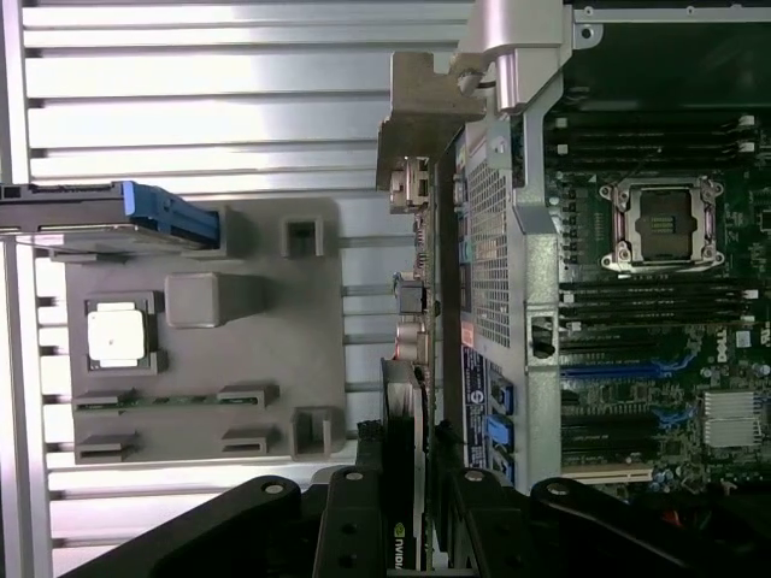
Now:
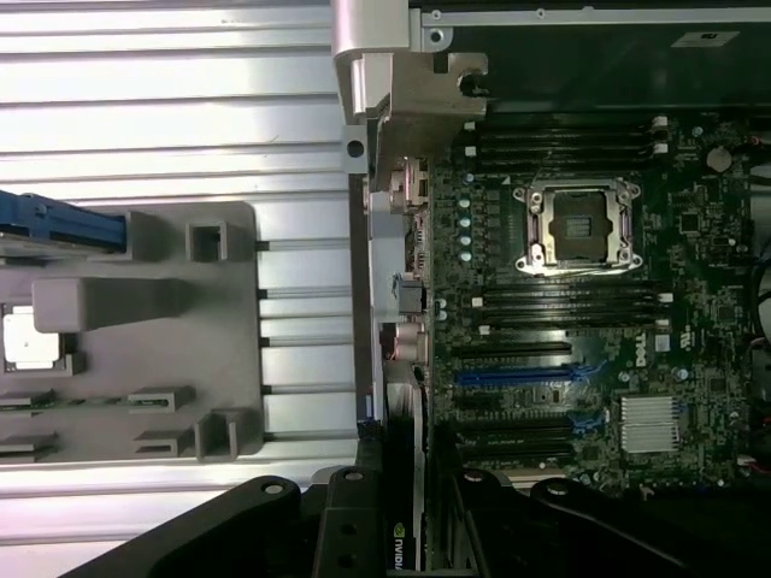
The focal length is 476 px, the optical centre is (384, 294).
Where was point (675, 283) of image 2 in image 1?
[756, 280]
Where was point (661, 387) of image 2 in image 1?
[742, 382]
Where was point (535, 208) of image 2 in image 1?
[622, 206]
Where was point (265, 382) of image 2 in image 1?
[348, 380]
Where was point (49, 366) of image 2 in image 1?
[134, 364]
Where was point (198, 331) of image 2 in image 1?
[281, 329]
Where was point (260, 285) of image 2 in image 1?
[344, 283]
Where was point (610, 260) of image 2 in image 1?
[694, 258]
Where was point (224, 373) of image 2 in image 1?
[308, 371]
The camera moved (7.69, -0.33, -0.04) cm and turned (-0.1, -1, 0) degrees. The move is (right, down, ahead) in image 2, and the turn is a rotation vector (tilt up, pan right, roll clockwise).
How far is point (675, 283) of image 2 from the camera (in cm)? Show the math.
In image 1: (756, 280)
Lens distortion: small
Without the rotation = (756, 280) rotated by (0.1, 1, 0) degrees = (770, 279)
Shift in x = 770 - 675 = 95 px
Pixels from centre = 770 - 384 = 386 px
Depth = (focal length * move right - pixels from centre * move ahead) / shift = (476 * 7.69 - 386 * (-0.04)) / 95 = (3660.44 - (-15.44)) / 95 = 3675.88 / 95 = 38.7 cm
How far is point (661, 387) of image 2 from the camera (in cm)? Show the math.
In image 1: (742, 382)
Lens distortion: small
Without the rotation = (742, 382) rotated by (0.1, 1, 0) degrees = (755, 382)
Shift in x = 755 - 661 = 94 px
Pixels from centre = 755 - 384 = 371 px
Depth = (focal length * move right - pixels from centre * move ahead) / shift = (476 * 7.69 - 371 * (-0.04)) / 94 = (3660.44 - (-14.84)) / 94 = 3675.28 / 94 = 39.1 cm
